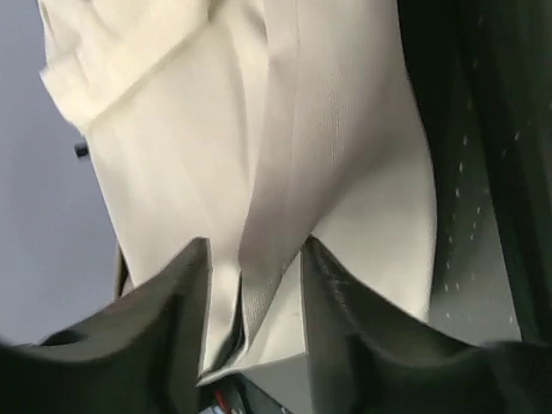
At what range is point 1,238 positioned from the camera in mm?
731

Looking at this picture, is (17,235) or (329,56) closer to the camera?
(329,56)

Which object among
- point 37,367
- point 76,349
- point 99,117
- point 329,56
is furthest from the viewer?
point 99,117

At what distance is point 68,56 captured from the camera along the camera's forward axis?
0.915 feet

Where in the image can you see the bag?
(244, 71)

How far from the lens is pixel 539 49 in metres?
0.149

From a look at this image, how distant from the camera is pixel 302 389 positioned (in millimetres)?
409

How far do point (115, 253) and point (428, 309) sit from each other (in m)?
0.693

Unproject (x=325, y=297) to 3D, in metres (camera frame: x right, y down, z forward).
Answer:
(0.010, 0.019, 0.100)

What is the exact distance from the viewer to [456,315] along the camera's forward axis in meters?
0.226

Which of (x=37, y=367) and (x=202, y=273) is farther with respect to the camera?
(x=202, y=273)

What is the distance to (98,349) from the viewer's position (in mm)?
65

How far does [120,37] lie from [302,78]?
0.117 metres

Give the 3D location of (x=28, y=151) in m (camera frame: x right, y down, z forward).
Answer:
(-0.396, -0.089, 0.735)

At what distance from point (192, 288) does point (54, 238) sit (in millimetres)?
759

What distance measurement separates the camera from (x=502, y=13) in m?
0.154

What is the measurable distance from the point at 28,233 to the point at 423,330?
2.606ft

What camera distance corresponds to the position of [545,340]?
0.192m
